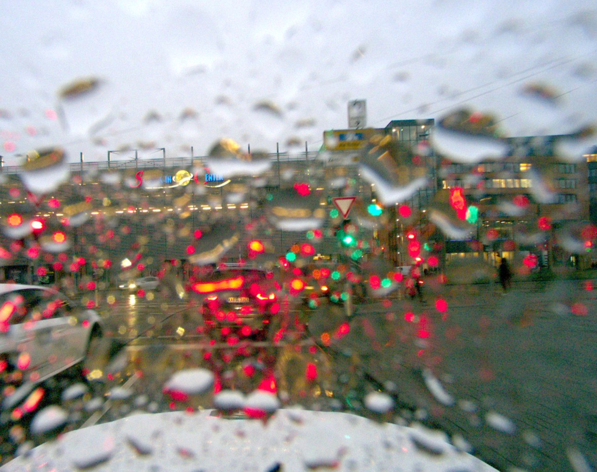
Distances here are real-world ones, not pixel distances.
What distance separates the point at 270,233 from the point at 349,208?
5491 centimetres

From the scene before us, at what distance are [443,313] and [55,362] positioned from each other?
35.4 feet

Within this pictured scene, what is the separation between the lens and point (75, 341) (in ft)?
15.5

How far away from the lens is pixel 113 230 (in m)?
63.1

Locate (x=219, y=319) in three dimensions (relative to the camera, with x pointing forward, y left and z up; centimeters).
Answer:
(782, 179, -183)

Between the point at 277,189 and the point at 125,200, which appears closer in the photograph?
the point at 277,189

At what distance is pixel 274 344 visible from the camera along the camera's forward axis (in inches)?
304

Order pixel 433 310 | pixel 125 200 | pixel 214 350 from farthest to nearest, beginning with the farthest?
pixel 125 200 → pixel 433 310 → pixel 214 350

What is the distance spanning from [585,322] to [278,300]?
676 centimetres

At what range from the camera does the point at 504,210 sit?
80652 mm

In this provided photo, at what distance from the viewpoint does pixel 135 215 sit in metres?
64.0

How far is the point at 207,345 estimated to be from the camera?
7.45 meters

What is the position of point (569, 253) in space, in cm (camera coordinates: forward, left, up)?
(8500, -5386, -402)

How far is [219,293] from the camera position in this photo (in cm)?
785

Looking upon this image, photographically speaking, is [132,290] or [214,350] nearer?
[214,350]

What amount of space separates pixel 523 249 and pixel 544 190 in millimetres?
12581

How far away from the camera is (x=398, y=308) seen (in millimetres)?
13611

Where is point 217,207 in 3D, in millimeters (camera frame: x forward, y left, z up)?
(66254, 15247, 5245)

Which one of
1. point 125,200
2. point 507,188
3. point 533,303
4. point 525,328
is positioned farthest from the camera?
point 507,188

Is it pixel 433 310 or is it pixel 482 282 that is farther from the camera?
pixel 482 282

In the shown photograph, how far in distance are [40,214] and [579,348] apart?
13.3 meters

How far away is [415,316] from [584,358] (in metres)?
5.48

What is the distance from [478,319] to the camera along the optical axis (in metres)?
10.1
